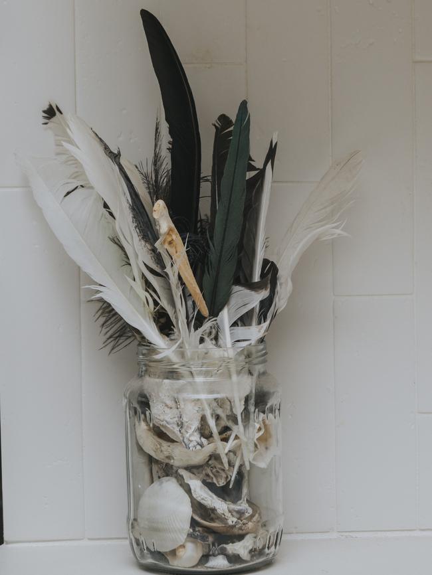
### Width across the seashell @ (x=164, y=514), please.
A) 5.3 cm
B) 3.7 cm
B

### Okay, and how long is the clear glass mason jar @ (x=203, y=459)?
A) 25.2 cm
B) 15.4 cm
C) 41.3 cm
B

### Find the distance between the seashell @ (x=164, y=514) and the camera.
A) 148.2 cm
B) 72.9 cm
B

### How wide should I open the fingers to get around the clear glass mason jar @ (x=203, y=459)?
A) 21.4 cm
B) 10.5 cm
B

